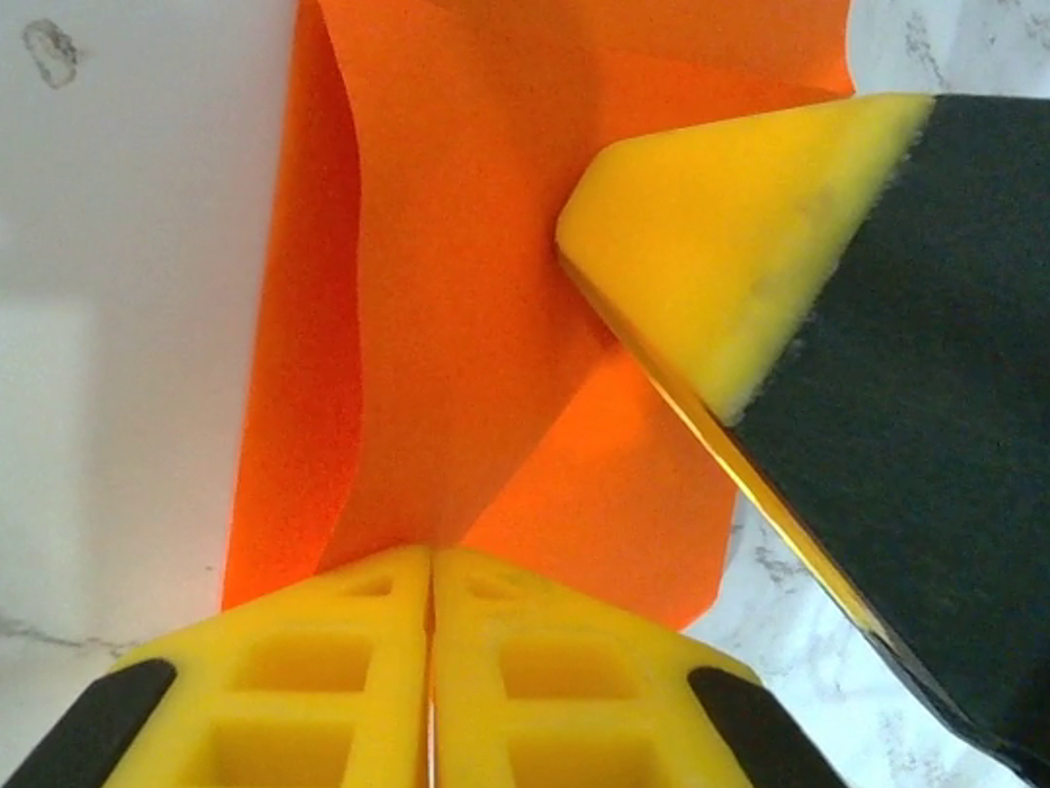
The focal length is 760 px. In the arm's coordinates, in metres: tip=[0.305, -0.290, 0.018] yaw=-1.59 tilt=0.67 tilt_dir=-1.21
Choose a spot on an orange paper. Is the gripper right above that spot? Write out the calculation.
Orange paper: pixel (490, 32)
Where the gripper would land: (401, 560)
Gap right in the picture: about 0.012 m
Gap up in the picture: about 0.065 m
Picture right, in the arm's axes = (cos(yaw), sin(yaw)) = (cos(-1.59), sin(-1.59)) = (-0.019, -1.000)
Picture up, in the arm's axes = (-sin(yaw), cos(yaw)) = (1.000, -0.019)
Move = gap right * picture right + gap up * picture up = 0.012 * (-0.019, -1.000) + 0.065 * (1.000, -0.019) = (0.065, -0.013) m
Goal = tip + move = (0.305, -0.290) + (0.065, -0.013) = (0.370, -0.303) m
Distance to move = sqrt(0.065^2 + (-0.013)^2) = 0.066 m
Lined up (within 0.02 m)? 0.066 >= 0.02, so no
